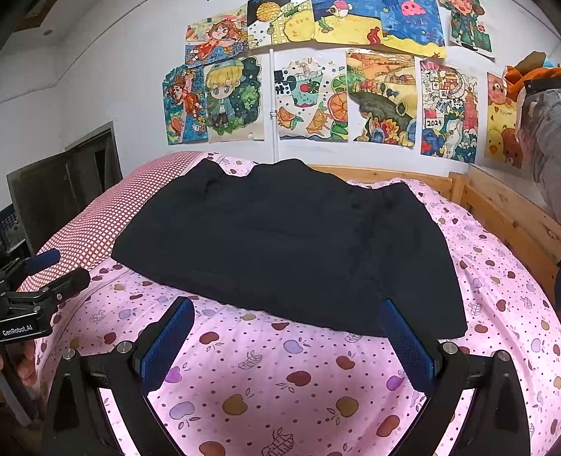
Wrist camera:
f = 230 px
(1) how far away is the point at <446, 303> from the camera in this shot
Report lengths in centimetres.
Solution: 20.0 cm
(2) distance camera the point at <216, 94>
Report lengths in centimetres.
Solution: 79.6 cm
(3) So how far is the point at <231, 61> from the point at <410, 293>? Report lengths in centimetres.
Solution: 95.2 cm
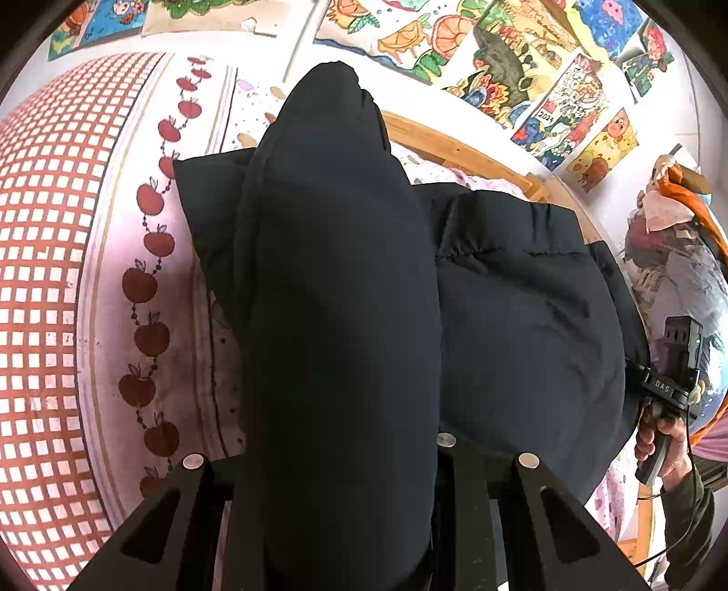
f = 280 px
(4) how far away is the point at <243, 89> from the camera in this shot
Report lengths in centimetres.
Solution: 15.1 cm
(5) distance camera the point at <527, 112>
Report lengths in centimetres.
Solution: 47.2 cm
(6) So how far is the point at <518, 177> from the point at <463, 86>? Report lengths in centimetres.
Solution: 30.7 cm
